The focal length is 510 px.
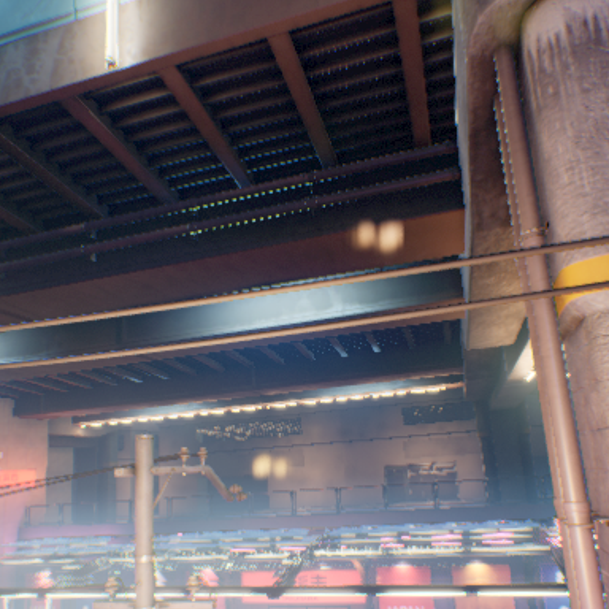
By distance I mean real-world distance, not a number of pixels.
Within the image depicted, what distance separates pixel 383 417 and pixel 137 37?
1638 inches

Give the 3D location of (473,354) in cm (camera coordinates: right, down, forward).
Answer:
(716, 221, 2117)

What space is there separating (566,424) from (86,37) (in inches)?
340

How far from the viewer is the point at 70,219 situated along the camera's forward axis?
1217 cm

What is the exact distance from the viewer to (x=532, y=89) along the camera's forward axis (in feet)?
17.9

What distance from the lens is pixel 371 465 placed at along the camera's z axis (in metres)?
44.9

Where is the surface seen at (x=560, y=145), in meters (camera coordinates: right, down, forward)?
(2.46, -1.49, 5.04)

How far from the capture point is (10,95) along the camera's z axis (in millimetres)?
8608

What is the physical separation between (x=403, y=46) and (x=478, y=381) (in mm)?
19074

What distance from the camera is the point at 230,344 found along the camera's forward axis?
58.2 ft

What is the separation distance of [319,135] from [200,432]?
46533 mm

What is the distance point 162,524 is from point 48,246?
20709mm

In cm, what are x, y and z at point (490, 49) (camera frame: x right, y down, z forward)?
(207, -276, 597)

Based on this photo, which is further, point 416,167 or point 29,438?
point 29,438

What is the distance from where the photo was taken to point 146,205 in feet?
38.2

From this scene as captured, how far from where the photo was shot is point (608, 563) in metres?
4.52

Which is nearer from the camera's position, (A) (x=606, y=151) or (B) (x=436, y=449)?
(A) (x=606, y=151)

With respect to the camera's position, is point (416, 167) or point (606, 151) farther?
point (416, 167)

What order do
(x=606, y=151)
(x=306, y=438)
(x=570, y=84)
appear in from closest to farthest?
(x=606, y=151)
(x=570, y=84)
(x=306, y=438)

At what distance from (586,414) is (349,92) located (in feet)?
21.6

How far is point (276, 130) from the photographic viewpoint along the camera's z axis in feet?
32.1

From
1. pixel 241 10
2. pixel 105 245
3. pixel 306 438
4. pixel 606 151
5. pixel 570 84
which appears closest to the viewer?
pixel 606 151

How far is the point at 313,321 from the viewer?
15.6 m
